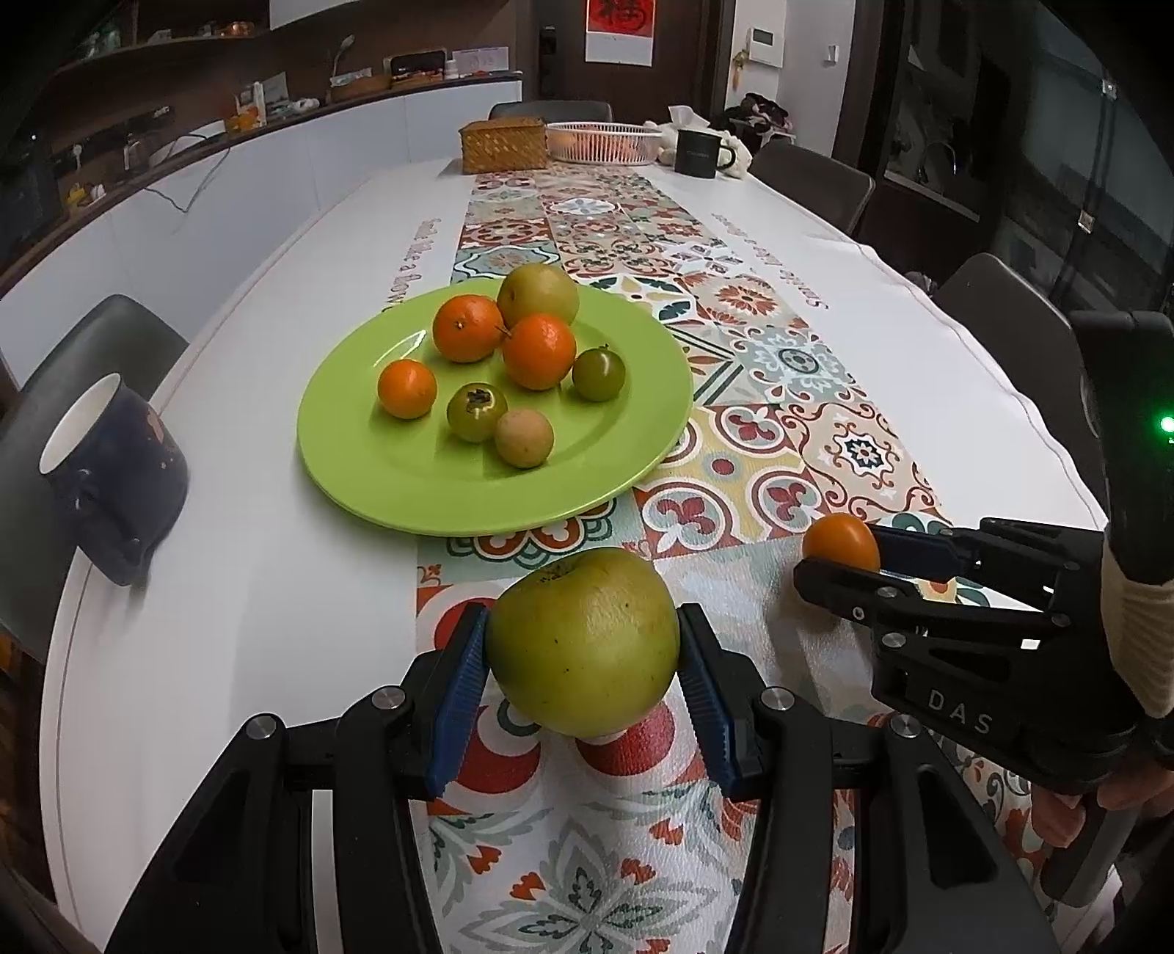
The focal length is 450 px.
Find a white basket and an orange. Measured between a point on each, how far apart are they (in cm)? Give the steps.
White basket: at (601, 144), depth ≈ 65.7 cm
Orange: at (540, 346), depth ≈ 21.6 cm
Gap in the image plane ≈ 59.5 cm
Depth gap = 65.7 − 21.6 = 44.1 cm
Total distance = √(gap in the image plane² + depth gap²) = √(59.5² + 44.1²) = 74.1 cm
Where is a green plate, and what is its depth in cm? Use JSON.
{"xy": [405, 475], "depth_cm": 19.6}
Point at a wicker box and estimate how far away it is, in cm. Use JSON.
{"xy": [507, 144], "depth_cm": 61.6}
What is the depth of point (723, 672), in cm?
8.8
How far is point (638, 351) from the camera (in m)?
0.252
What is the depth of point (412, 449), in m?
0.213
